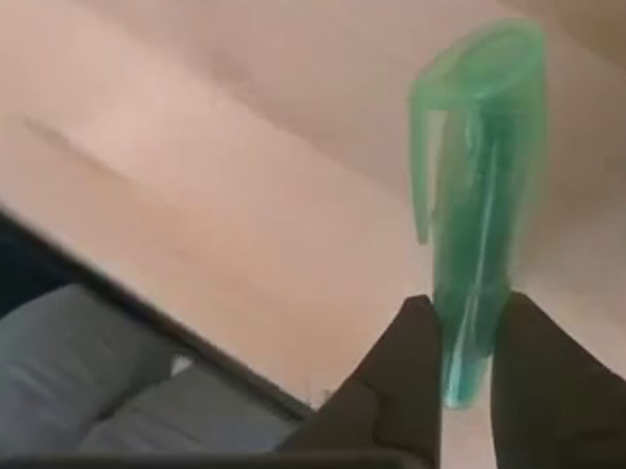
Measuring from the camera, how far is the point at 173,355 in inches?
9.18

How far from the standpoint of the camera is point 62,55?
0.15 meters

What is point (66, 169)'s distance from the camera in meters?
0.19

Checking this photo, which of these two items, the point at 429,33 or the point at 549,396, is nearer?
the point at 549,396

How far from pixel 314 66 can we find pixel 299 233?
0.05 metres

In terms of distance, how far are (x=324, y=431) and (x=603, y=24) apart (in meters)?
0.07

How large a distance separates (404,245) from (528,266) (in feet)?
0.09

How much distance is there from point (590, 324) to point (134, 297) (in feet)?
0.49

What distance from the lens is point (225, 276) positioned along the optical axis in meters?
0.18

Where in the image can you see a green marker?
(475, 181)

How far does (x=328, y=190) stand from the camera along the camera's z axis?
13.4cm

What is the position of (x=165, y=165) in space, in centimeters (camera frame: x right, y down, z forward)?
(-3.5, -1.7, 15.9)

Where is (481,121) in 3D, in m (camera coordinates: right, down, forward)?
(0.027, -0.018, 0.098)

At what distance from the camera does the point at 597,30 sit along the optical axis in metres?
0.08

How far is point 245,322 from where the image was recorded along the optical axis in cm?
19.1

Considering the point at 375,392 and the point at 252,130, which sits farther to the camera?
the point at 252,130

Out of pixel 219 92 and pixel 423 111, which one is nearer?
pixel 423 111

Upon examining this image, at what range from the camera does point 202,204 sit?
0.531 feet
